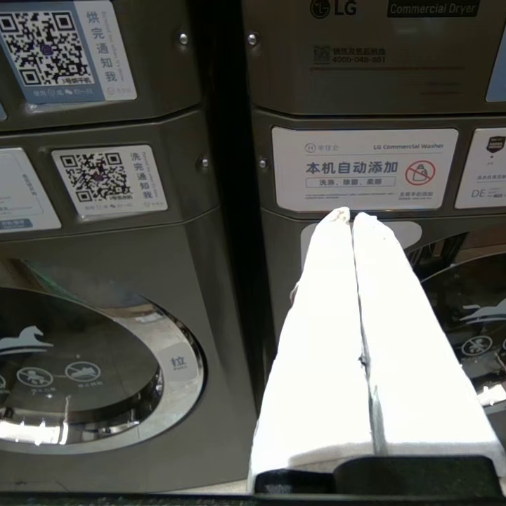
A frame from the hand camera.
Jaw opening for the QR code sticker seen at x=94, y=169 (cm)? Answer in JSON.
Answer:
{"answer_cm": 6.2}
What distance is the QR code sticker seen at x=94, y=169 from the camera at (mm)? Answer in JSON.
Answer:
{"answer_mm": 493}
